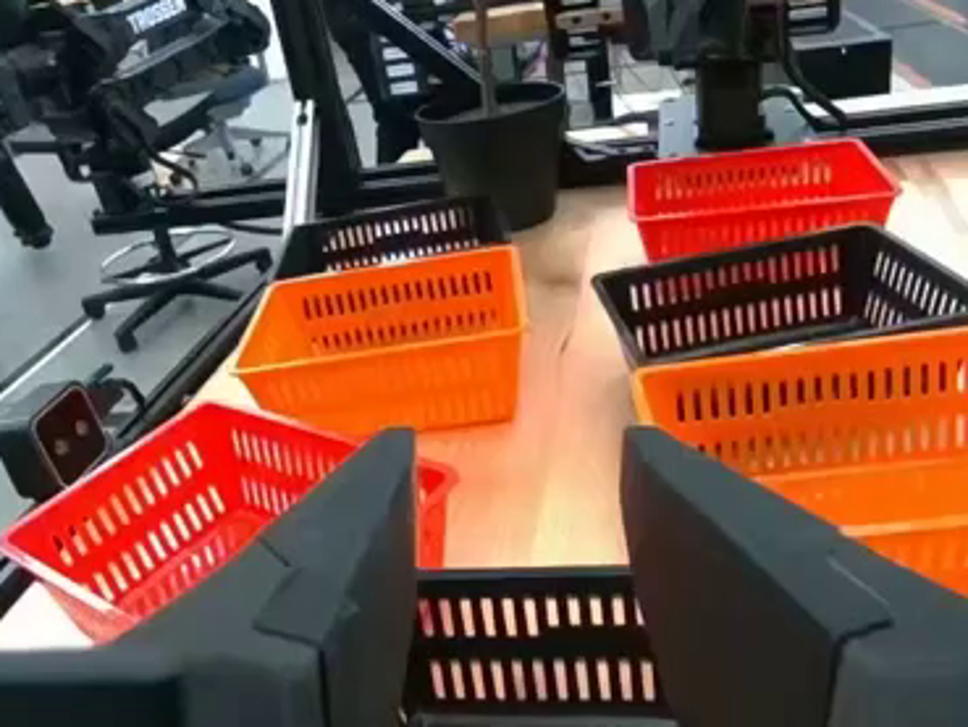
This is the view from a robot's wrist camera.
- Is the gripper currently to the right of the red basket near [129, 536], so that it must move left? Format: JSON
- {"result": true}
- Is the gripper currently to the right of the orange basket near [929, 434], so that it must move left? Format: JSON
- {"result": false}
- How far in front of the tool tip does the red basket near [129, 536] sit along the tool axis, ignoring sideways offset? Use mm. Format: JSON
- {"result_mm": 231}
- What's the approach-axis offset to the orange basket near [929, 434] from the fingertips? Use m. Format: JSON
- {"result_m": 0.23}
